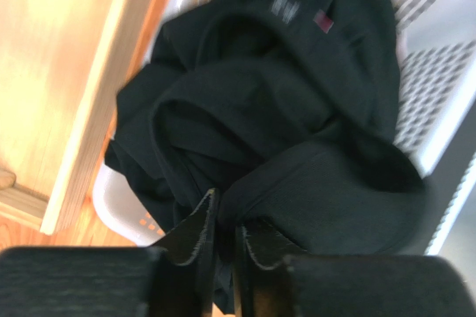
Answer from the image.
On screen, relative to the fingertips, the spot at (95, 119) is higher.
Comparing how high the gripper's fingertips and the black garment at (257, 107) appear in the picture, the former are lower.
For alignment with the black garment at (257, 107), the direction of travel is right.
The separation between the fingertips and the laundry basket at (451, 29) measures 28.0 centimeters.
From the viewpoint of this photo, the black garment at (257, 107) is 15.5 centimeters away.
